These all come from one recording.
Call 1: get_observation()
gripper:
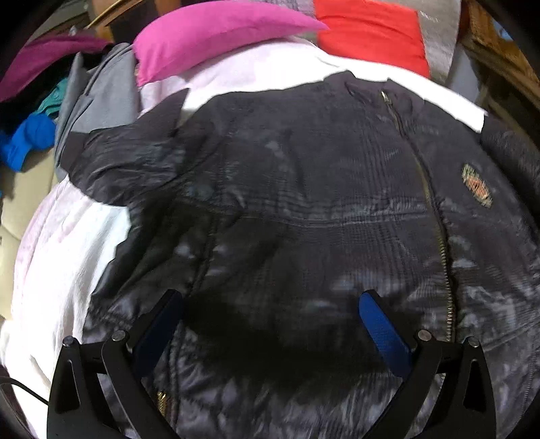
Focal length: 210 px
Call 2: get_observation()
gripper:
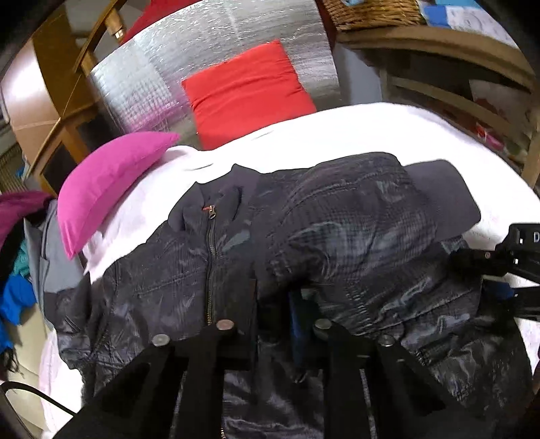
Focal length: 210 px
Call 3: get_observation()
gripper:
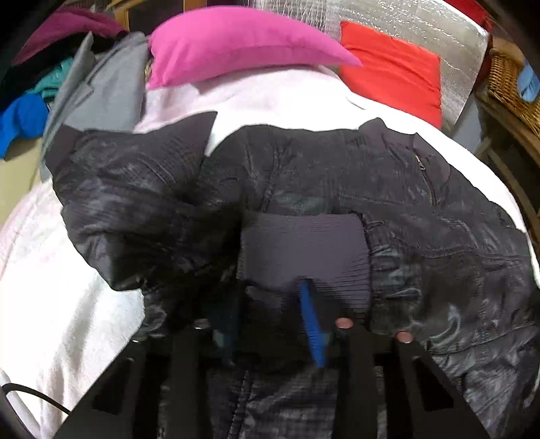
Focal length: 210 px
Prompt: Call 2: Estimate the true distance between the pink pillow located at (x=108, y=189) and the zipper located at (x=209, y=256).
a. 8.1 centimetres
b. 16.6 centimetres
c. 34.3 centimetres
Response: c. 34.3 centimetres

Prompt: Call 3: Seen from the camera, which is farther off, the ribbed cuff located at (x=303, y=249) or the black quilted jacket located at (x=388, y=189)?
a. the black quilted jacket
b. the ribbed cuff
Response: a. the black quilted jacket

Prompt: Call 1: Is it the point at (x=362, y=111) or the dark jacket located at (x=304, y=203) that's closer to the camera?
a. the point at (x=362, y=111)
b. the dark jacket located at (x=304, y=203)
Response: b. the dark jacket located at (x=304, y=203)

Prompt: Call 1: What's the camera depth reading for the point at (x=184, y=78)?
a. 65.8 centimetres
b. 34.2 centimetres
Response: b. 34.2 centimetres

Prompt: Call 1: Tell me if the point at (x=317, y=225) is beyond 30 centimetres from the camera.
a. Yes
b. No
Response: b. No

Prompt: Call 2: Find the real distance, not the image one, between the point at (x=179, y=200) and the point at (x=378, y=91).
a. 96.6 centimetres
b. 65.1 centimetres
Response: a. 96.6 centimetres

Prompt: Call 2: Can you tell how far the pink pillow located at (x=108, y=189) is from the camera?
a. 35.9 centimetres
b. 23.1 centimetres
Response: a. 35.9 centimetres

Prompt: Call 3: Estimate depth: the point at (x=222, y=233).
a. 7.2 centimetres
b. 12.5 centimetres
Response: b. 12.5 centimetres

